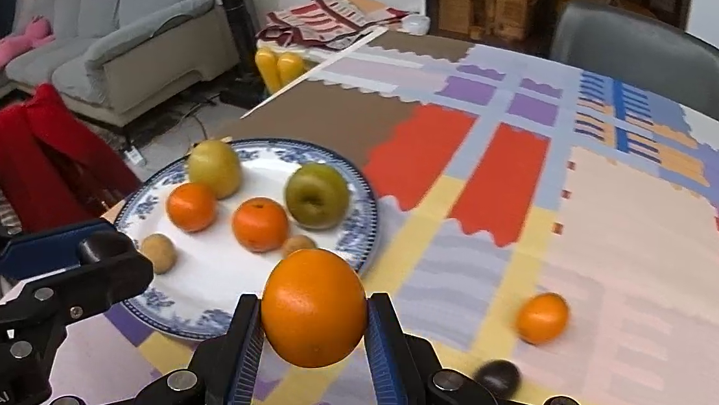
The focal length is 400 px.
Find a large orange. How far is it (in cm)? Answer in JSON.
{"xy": [314, 307], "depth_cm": 10.0}
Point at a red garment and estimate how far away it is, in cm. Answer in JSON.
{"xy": [47, 154], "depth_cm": 45.7}
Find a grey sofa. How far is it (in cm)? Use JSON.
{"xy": [126, 36], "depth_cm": 151.9}
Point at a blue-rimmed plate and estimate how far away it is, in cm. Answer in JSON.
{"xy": [365, 198], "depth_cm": 31.1}
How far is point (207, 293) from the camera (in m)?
0.261
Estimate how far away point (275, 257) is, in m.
0.282
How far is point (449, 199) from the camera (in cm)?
31.8
